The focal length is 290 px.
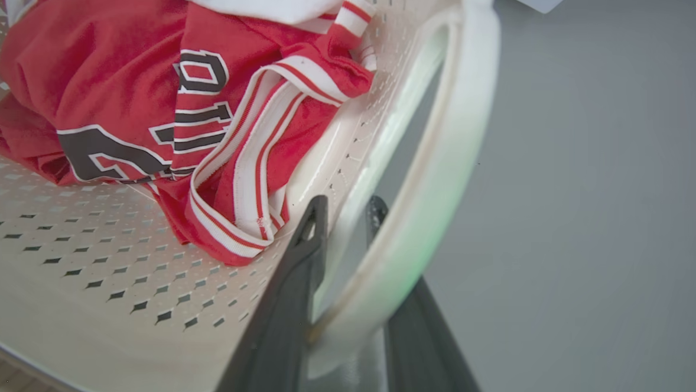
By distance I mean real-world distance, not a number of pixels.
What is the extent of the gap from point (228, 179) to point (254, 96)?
0.062 metres

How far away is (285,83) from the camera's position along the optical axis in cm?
19.1

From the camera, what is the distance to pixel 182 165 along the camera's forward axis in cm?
19.4

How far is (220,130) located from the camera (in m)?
0.198

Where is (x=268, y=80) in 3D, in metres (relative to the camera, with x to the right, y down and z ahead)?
(-0.053, -0.077, 0.191)

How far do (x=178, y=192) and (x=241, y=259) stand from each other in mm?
64

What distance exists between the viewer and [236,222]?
208 mm

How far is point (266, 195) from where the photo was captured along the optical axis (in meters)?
0.213

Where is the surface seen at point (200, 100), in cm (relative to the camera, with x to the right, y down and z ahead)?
(-9.6, -6.2, 18.3)

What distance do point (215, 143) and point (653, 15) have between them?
24.92 inches

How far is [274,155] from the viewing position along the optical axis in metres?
0.221

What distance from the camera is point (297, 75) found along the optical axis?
0.597 feet

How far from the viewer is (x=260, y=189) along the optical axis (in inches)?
8.30

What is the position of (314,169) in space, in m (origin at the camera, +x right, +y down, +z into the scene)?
(-0.028, -0.022, 0.236)

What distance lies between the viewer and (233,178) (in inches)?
8.09
